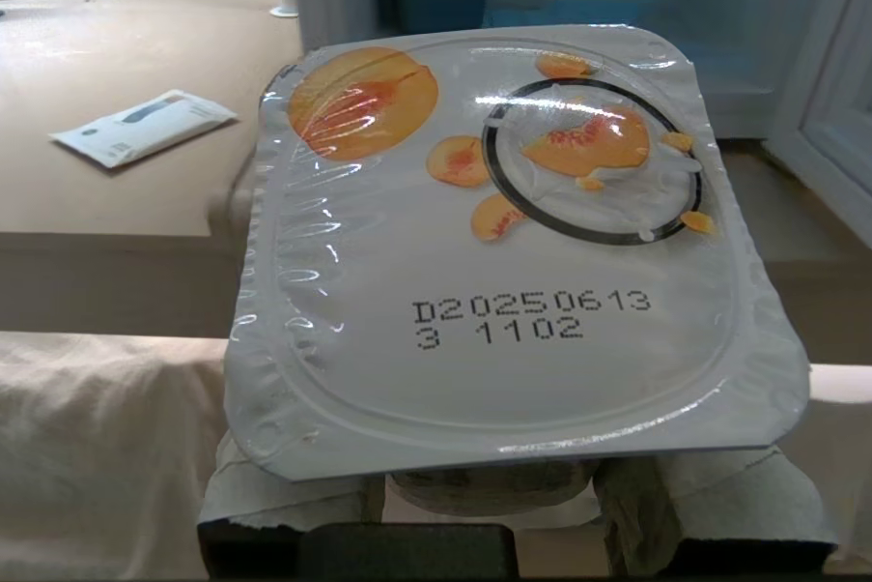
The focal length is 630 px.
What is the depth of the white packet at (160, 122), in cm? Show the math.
Real size ≈ 12.0 cm
Edge pixels: (79, 152), (215, 103)
Size in the image = √((215 - 79)² + (152 - 103)²) = 145 px
Distance = focal length · real size / size in the image = 630 · 12.0 / 145 = 52.1 cm
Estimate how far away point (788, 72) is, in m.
0.437
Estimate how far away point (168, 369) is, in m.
0.681
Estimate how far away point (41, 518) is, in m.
0.744
